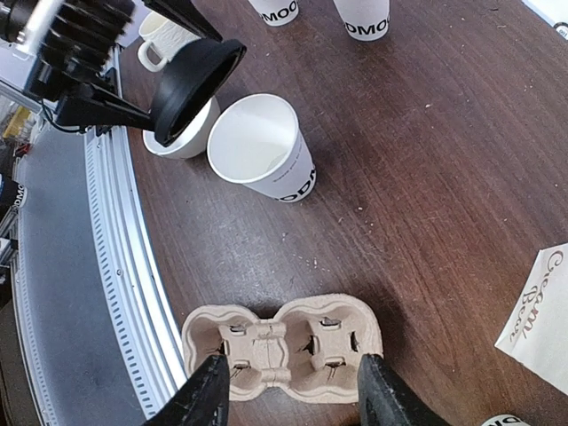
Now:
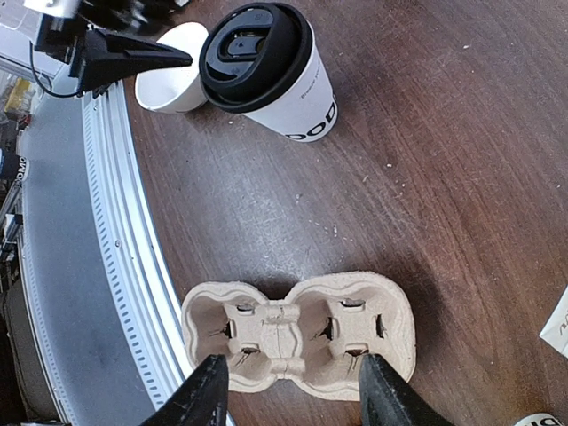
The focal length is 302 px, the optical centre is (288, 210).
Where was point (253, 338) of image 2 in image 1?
[244, 355]
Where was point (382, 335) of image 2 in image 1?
[356, 349]
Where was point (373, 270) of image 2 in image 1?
[346, 293]
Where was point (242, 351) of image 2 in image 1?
[235, 367]
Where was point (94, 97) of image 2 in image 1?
[97, 135]
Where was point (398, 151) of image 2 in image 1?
[367, 196]
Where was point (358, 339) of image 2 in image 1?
[336, 353]
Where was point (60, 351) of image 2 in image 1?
[53, 373]
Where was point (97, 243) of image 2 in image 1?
[97, 271]
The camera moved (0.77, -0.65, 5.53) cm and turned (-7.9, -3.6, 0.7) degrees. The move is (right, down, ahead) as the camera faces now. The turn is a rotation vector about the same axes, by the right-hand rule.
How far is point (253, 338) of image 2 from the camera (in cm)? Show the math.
In image 1: (244, 355)
Lens distortion: too large to triangulate
Estimated depth ≈ 28.6 cm
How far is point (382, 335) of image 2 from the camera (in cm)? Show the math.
In image 1: (356, 349)
Lens distortion: too large to triangulate
Estimated depth ≈ 23.8 cm
